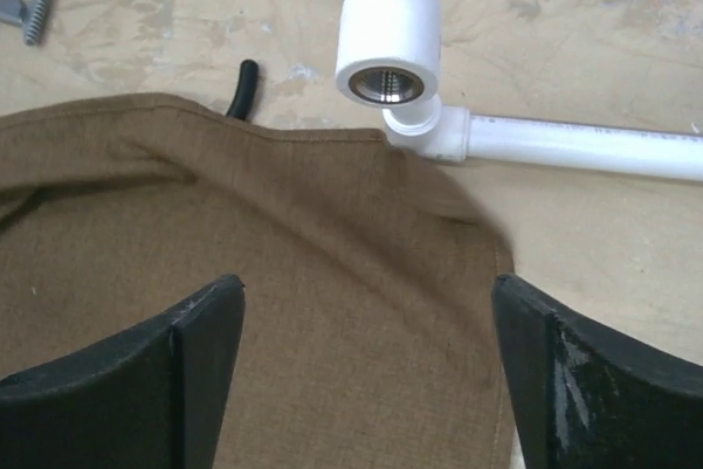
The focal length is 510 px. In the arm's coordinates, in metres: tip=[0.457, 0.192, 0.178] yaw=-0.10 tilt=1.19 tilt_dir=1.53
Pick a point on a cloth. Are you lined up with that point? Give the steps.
Cloth: at (59, 213)
Spot straight below the gripper: (406, 335)
Error right in the picture ≈ -0.237 m
Error up in the picture ≈ 0.085 m
Picture right, in the arm's axes = (cos(yaw), sin(yaw)) = (cos(-0.10), sin(-0.10)) = (0.995, -0.100)
Picture up, in the arm's axes = (-sin(yaw), cos(yaw)) = (0.100, 0.995)
Move = error right · picture right + error up · picture up = -0.237 · (0.995, -0.100) + 0.085 · (0.100, 0.995) = (-0.227, 0.108) m
New position = tip + move = (0.457, 0.192) + (-0.227, 0.108) = (0.230, 0.300) m
Distance to move = √((-0.227)² + 0.108²) = 0.251 m
Lined up (within 0.02 m)? 0.251 ≥ 0.02, so no
